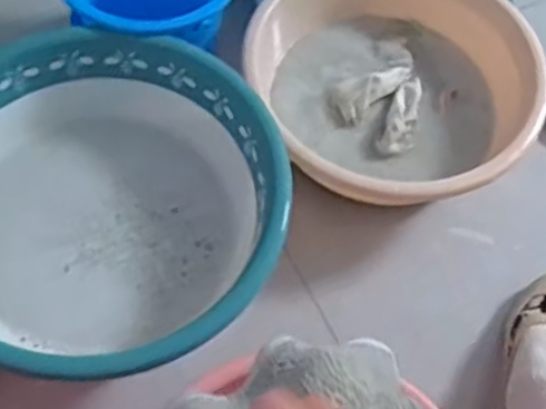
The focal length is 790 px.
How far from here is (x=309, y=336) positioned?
820mm

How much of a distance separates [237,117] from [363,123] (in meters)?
0.167

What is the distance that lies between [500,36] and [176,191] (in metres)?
0.408

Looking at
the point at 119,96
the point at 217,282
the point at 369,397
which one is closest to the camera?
the point at 369,397

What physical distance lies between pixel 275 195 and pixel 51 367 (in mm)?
260

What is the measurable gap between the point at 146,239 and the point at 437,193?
0.300 m

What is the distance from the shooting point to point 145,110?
88.5 centimetres

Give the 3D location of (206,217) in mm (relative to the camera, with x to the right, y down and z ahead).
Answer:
(-70, 14, 833)

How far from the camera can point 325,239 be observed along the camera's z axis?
0.863 metres

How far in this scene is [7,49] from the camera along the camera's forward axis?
0.822m

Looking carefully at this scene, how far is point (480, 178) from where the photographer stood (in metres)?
0.808

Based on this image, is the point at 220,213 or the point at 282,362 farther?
the point at 220,213

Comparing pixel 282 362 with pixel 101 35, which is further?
pixel 101 35

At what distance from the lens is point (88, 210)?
32.56 inches

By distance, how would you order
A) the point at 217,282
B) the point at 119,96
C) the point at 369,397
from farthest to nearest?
the point at 119,96 → the point at 217,282 → the point at 369,397

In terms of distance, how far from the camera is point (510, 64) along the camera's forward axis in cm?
91.8

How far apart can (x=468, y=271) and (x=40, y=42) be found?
51.2cm

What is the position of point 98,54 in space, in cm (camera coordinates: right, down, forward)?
(-18.2, -15.7, 83.7)

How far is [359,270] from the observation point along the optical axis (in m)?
0.857

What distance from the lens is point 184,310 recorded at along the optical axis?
30.85 inches

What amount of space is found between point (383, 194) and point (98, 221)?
294 millimetres

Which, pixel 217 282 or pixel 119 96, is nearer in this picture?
pixel 217 282

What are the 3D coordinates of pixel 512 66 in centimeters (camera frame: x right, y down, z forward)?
(27.3, -15.7, 91.8)
